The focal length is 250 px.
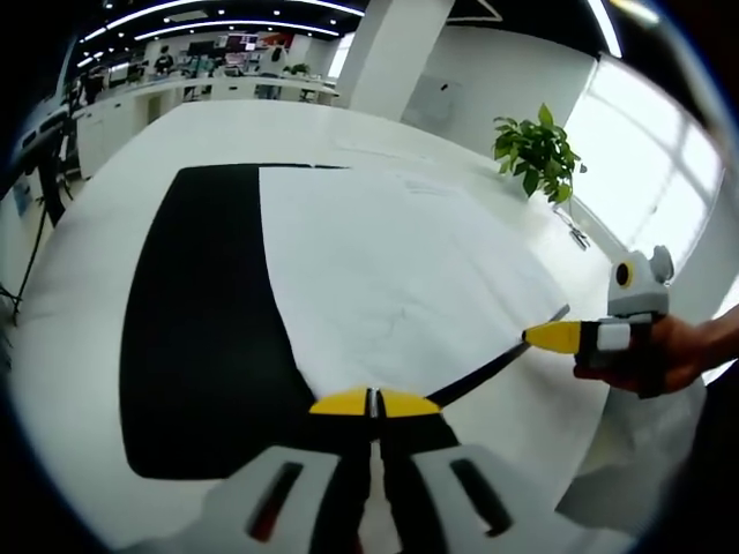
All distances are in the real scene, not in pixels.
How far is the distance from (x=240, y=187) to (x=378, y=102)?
2.864m

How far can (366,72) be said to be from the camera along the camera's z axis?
1.938m

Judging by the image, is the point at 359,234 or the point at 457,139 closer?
the point at 359,234

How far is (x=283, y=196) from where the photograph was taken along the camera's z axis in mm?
230

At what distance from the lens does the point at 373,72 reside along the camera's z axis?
77.24 inches

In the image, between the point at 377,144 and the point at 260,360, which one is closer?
the point at 260,360

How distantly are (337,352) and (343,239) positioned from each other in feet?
0.345

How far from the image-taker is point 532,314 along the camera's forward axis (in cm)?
21.3

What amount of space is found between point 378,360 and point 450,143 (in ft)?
4.182

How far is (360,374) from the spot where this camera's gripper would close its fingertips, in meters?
0.018

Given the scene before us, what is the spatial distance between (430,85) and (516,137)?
2.943 metres

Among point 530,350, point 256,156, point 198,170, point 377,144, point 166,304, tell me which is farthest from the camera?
point 377,144

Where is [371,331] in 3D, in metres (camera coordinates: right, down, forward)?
(-0.001, 0.034, 0.152)

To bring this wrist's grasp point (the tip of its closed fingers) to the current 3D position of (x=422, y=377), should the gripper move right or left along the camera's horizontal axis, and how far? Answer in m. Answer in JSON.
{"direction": "right", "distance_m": 0.027}

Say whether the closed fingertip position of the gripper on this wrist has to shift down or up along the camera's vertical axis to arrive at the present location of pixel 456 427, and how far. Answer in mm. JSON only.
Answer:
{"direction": "down", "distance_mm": 35}

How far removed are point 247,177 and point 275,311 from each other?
0.190 metres

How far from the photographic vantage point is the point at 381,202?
275 millimetres

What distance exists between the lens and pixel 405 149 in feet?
1.847

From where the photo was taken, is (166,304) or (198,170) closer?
(166,304)

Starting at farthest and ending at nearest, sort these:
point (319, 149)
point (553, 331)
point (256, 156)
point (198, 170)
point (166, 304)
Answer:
1. point (319, 149)
2. point (256, 156)
3. point (198, 170)
4. point (553, 331)
5. point (166, 304)

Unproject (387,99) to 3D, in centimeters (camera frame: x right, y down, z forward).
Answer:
(17.6, -210.1, 232.6)

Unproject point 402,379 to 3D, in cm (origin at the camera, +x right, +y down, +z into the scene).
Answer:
(1.8, 6.0, 13.4)

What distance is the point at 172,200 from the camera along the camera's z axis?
0.176 m

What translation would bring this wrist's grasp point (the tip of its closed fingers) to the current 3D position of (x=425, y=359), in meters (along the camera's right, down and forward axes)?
(0.030, -0.006, 0.032)

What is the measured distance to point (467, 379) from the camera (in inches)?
5.98

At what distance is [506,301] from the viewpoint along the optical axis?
8.40 inches

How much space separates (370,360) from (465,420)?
76 millimetres
